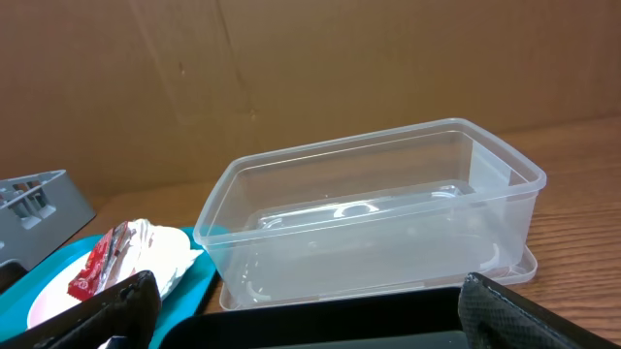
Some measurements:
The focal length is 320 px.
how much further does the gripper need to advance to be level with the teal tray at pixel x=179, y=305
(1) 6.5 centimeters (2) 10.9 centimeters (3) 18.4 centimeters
(3)
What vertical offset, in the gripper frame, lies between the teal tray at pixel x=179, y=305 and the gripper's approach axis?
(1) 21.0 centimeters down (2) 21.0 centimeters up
(1)
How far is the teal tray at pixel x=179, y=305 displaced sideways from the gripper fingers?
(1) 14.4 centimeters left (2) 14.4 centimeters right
(1)
